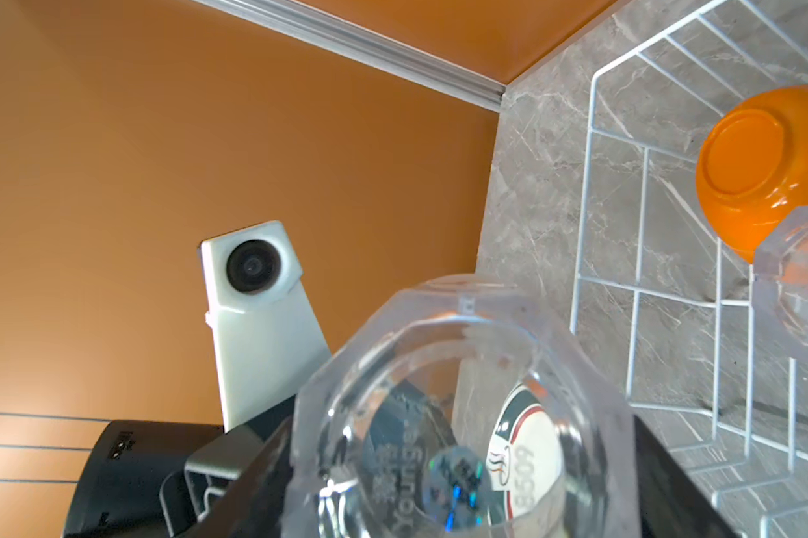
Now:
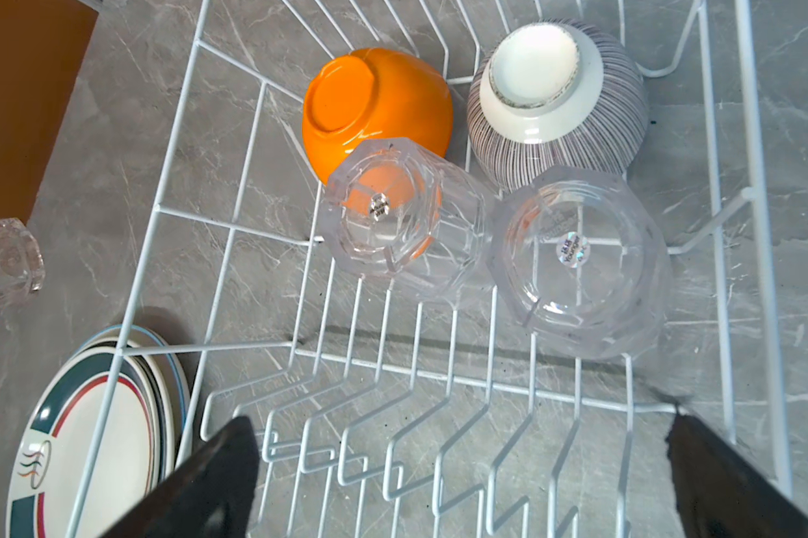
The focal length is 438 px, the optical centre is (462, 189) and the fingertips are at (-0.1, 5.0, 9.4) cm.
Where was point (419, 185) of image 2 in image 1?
out of view
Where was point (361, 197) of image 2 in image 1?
[804, 272]
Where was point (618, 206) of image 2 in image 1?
out of view
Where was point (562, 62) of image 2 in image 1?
out of view
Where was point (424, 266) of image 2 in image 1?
out of view
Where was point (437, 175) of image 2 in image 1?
out of view
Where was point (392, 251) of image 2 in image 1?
out of view
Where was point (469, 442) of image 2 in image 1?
out of view
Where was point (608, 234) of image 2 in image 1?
out of view
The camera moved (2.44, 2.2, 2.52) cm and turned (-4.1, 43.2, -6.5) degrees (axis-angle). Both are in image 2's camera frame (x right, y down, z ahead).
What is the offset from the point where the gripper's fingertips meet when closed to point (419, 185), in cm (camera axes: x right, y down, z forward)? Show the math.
Same point in image 1: out of view, so can't triangulate
Estimated depth ≈ 20.6 cm
Right of the camera = (x - centre x) * depth / focal length = (419 - 462) * 20.6 / 438 = -2.0 cm
Down from the camera = (y - centre y) * depth / focal length = (185 - 189) * 20.6 / 438 = -0.2 cm
Offset = (right, down, depth) - fingertips = (-2.0, -0.2, 20.6) - (-0.1, 5.0, 9.4) = (-1.9, -5.2, 11.2) cm
Between the fingers? no
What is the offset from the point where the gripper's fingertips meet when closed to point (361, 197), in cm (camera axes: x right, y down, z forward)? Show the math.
Same point in image 1: (804, 272)
Lens distortion: small
Without the rotation = (804, 272) rotated by (4.1, -43.2, 6.5) degrees = (414, 238)
Disparity in x = 414 - 361 = 53 px
Pixels from centre = 414 - 462 = -48 px
Depth = (focal length * move right - pixels from centre * move ahead) / disparity = (438 * 2.44 - (-48) * 2.52) / 53 = (1068.72 - (-120.96)) / 53 = 1189.68 / 53 = 22.4 cm
Right of the camera = (x - centre x) * depth / focal length = (361 - 462) * 22.4 / 438 = -5.2 cm
Down from the camera = (y - centre y) * depth / focal length = (197 - 189) * 22.4 / 438 = 0.4 cm
Offset = (right, down, depth) - fingertips = (-5.2, 0.4, 22.4) - (-0.1, 5.0, 9.4) = (-5.1, -4.6, 13.0) cm
Between the fingers? no
